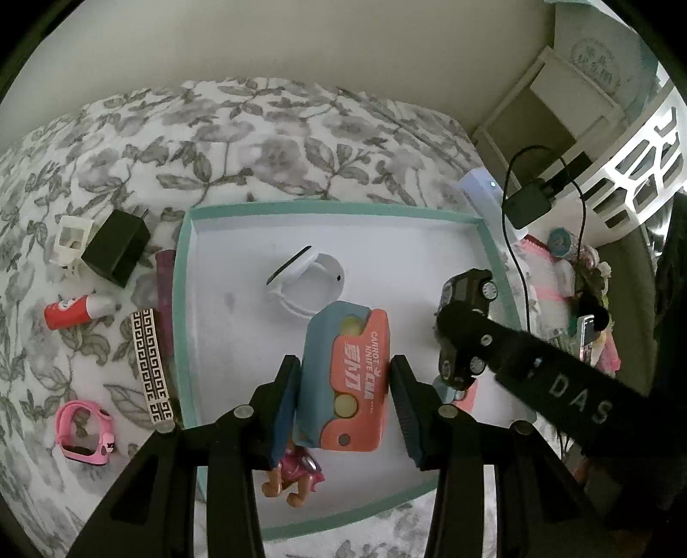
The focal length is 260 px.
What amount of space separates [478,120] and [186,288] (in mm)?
625

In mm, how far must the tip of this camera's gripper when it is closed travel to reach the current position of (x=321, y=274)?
93

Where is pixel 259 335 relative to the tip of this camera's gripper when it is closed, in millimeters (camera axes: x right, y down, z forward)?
(-58, -6, 48)

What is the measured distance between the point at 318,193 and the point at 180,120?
0.681 feet

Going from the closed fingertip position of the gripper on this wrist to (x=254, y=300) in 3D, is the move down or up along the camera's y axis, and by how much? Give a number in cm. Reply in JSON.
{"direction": "up", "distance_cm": 3.1}

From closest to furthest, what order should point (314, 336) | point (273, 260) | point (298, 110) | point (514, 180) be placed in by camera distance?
1. point (314, 336)
2. point (273, 260)
3. point (298, 110)
4. point (514, 180)

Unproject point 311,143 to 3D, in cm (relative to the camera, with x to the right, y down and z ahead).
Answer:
(-3.3, -16.2, 24.6)

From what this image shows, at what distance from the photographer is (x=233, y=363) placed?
0.17 m

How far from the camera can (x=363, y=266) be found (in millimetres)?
221

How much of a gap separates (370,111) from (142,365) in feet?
1.33

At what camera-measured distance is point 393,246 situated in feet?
0.78

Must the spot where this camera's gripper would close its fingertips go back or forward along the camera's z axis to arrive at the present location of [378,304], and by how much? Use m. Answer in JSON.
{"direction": "forward", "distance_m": 0.084}

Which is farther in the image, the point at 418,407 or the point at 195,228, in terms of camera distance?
the point at 195,228

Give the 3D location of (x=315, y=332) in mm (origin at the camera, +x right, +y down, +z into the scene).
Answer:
(-12, 16, 116)

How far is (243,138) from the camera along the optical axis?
234 mm

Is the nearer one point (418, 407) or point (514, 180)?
point (418, 407)

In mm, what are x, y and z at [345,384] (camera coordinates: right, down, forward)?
(1, 35, 101)

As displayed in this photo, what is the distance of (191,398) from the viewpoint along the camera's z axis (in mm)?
138

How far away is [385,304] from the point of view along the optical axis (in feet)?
0.71

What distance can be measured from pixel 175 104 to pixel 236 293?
291mm

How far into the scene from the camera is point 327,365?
0.10 meters

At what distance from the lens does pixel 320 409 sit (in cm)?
9.5

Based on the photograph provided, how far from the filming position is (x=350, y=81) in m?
0.34

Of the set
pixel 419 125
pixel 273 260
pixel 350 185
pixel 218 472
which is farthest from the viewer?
pixel 419 125

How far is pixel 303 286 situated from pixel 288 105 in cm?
25.6

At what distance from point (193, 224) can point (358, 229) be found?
14.2 cm

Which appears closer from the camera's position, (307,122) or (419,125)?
(307,122)
